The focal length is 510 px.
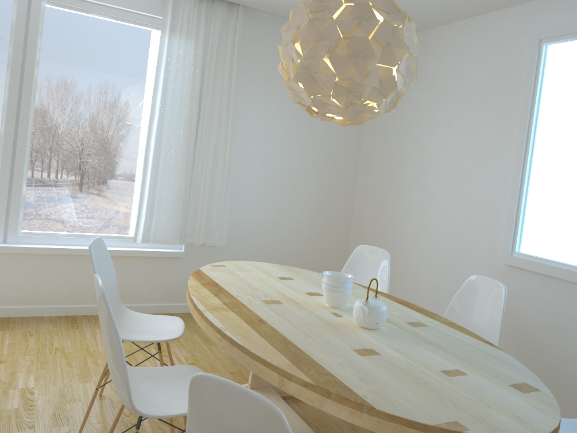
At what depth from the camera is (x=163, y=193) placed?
164 inches

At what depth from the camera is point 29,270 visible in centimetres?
390

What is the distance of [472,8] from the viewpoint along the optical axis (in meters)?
3.67

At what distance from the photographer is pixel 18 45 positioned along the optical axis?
3684 mm

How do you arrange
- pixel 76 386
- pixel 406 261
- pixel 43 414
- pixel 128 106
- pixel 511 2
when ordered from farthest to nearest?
pixel 406 261, pixel 128 106, pixel 511 2, pixel 76 386, pixel 43 414

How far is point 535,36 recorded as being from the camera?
10.9ft

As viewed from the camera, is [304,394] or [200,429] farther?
[304,394]

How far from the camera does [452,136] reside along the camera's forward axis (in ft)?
13.2

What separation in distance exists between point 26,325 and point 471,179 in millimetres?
3451

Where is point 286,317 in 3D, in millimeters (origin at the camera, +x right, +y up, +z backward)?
(-10, -435, -2226)

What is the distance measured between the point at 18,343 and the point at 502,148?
3.57m

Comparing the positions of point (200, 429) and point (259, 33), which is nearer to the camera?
point (200, 429)

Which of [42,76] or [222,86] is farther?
[222,86]

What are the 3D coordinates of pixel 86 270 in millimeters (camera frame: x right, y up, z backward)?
(-1608, -431, -4092)

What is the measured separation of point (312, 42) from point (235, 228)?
2768 millimetres

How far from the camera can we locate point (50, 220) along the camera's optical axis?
4.00m

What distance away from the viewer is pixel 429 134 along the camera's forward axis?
4.24 metres

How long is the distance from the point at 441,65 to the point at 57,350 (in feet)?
11.8

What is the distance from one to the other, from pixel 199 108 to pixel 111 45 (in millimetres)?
849

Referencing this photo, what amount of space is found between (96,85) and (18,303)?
5.84ft

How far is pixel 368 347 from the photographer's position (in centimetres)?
198

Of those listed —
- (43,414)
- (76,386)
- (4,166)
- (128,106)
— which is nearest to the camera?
(43,414)

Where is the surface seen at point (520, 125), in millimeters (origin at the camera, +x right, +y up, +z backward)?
(1566, 614, -3397)
